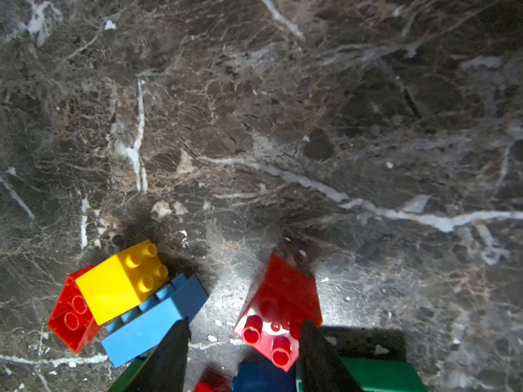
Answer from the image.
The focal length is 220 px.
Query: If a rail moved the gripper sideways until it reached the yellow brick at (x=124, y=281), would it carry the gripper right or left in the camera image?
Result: left
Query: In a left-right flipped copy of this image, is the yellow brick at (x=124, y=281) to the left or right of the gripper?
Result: right
